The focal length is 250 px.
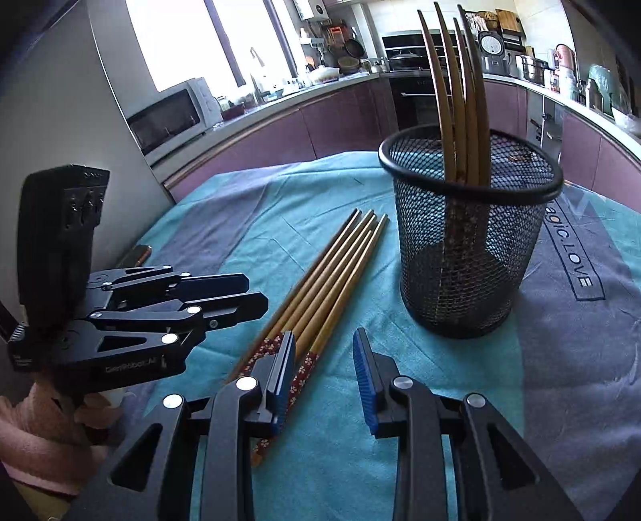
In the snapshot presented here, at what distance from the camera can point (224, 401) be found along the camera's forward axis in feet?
0.216

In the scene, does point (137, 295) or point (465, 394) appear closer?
point (465, 394)

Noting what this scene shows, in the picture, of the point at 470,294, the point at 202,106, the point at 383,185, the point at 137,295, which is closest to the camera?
the point at 470,294

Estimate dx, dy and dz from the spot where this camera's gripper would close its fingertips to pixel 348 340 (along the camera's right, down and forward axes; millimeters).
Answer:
(15, 2, 19)

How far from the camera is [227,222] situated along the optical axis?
0.970ft

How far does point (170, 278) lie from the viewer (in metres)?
0.154

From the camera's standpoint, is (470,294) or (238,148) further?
(238,148)

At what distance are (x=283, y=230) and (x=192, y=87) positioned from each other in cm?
86.5

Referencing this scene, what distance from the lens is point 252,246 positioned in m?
0.244

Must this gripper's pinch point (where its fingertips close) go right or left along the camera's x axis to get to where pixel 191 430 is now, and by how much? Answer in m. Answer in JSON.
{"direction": "left", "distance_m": 0.044}

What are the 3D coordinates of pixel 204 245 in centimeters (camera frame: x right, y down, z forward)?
(-14.5, -4.1, 27.9)

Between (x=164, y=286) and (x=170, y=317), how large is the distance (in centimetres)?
6.3

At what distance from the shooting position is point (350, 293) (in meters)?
0.169

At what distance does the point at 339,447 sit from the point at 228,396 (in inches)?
2.86

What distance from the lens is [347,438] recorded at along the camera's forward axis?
0.107 m

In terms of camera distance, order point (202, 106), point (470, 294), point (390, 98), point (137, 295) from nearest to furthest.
point (470, 294) → point (137, 295) → point (202, 106) → point (390, 98)

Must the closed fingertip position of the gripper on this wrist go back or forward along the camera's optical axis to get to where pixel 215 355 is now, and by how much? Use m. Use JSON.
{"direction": "forward", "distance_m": 0.035}

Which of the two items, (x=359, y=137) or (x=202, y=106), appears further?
(x=359, y=137)

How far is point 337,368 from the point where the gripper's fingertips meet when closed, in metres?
0.020

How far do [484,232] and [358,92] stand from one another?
185.3 cm

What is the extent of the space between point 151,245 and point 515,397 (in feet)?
1.565

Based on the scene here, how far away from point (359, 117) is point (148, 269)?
175.7 centimetres

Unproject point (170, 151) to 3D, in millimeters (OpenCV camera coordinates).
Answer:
(-533, -443, 657)

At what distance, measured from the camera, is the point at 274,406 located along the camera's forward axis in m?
0.070

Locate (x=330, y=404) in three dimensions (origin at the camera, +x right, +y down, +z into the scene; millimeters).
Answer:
(5, 70, 123)

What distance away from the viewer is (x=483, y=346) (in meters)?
0.118

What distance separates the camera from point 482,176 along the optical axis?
0.101m
